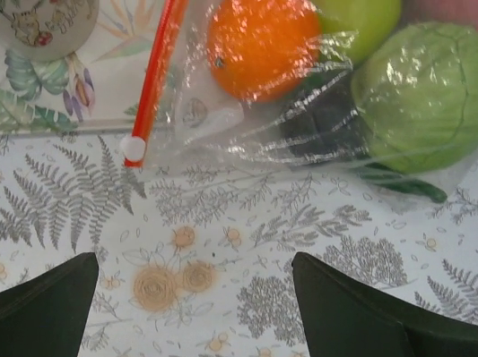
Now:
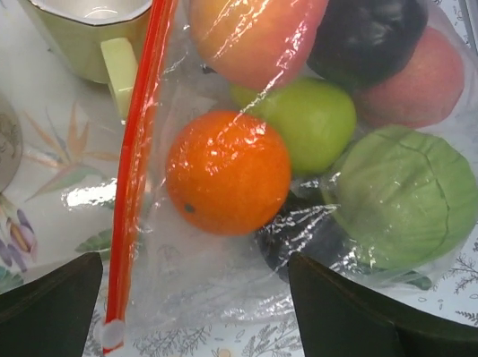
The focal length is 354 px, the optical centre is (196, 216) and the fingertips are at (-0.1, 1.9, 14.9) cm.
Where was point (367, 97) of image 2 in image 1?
[419, 0]
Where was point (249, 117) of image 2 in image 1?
out of view
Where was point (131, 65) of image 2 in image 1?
out of view
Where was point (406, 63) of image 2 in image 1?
out of view
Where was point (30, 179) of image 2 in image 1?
[99, 44]
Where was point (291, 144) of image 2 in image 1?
[325, 22]
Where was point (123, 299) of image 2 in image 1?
[148, 124]
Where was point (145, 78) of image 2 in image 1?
out of view
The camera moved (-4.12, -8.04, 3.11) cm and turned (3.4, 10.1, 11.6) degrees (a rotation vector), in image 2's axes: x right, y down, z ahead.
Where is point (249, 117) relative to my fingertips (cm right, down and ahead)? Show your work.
In image 1: out of view, so can't triangulate
Depth ≈ 18.5 cm
Right of the camera = (x − centre x) × depth ÷ focal length = (249 − 196) × 18.5 ÷ 354 = 2.8 cm
Down from the camera = (y − centre y) × depth ÷ focal length = (117 − 216) × 18.5 ÷ 354 = -5.2 cm
From the fingertips = (right, down, depth) − fingertips = (2.8, -5.2, 18.5) − (-0.1, 1.9, 14.9) = (2.9, -7.1, 3.6) cm
If I closed now, would that point be between the fingertips? no
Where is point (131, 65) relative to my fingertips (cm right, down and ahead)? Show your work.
In image 1: out of view, so can't triangulate
Depth ≈ 17.1 cm
Right of the camera = (x − centre x) × depth ÷ focal length = (131 − 196) × 17.1 ÷ 354 = -3.1 cm
Down from the camera = (y − centre y) × depth ÷ focal length = (65 − 216) × 17.1 ÷ 354 = -7.3 cm
From the fingertips = (right, down, depth) − fingertips = (-3.1, -7.3, 17.1) − (-0.1, 1.9, 14.9) = (-3.0, -9.2, 2.2) cm
If I closed now, would that point be between the fingertips? no
